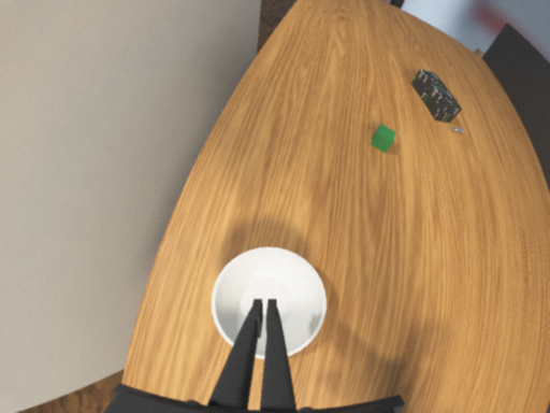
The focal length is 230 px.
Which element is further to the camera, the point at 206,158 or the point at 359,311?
the point at 206,158

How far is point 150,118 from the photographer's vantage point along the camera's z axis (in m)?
0.532

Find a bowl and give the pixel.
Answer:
[265, 283]

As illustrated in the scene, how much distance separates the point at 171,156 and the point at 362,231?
2.202 feet

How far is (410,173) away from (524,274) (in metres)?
0.378

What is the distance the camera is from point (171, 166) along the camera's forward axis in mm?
744

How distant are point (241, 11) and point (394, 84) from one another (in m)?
0.823

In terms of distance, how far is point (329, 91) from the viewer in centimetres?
36.5

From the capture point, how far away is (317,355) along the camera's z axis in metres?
0.211

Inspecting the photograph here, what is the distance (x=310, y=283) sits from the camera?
0.218 meters

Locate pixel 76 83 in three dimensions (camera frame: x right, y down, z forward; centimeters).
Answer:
(-33.5, -20.8, 25.5)

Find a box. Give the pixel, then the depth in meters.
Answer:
(435,96), 0.366 meters

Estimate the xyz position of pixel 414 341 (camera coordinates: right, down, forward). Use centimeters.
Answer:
(17.4, 16.9, 22.2)

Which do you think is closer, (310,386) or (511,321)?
(310,386)

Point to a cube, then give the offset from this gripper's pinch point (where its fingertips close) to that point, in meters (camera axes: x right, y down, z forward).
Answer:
(382, 138), offset (0.163, -0.163, 0.166)

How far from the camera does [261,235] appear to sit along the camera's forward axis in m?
0.257

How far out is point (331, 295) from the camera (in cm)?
23.9

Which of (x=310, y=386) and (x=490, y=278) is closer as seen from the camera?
(x=310, y=386)

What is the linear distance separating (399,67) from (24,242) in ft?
2.811

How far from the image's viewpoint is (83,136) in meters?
0.319
